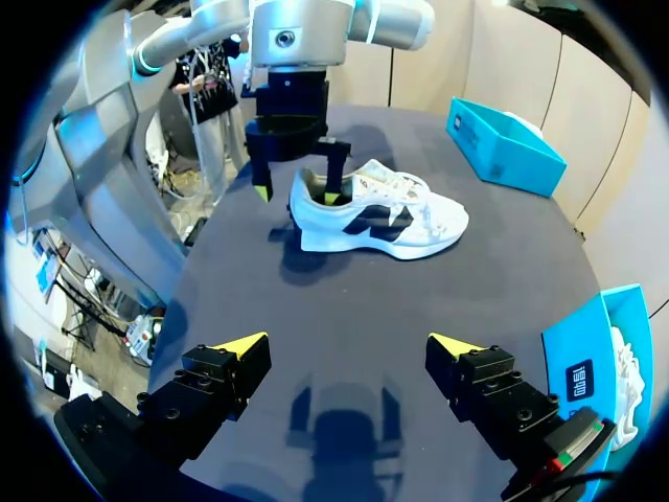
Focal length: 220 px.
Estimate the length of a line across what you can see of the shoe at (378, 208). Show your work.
True span: about 12.5 cm
Edges: (375, 248), (383, 165)
Apparent span = sqrt((383 - 375)^2 + (248 - 165)^2) = 83 px
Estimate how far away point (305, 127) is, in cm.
16.8
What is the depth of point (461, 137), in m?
0.564
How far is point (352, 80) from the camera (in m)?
1.411
